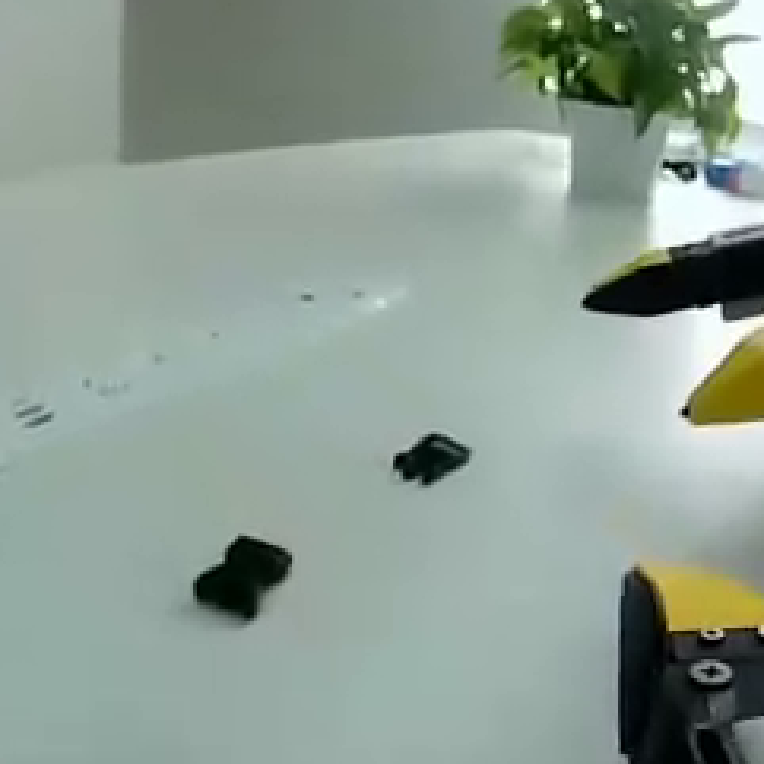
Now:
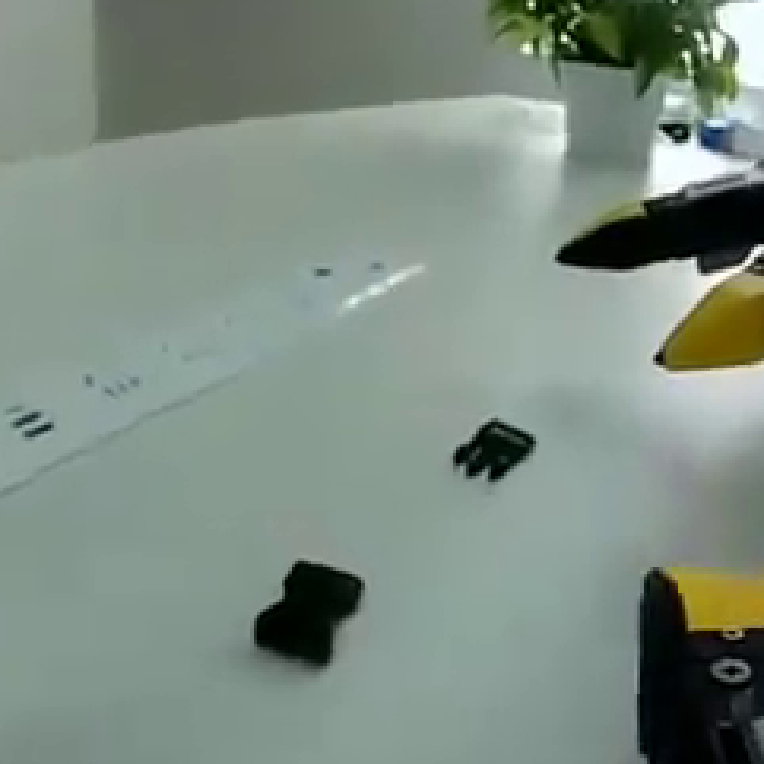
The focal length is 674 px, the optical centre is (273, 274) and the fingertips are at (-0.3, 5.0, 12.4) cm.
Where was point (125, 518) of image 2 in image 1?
[106, 494]
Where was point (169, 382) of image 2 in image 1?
[159, 386]
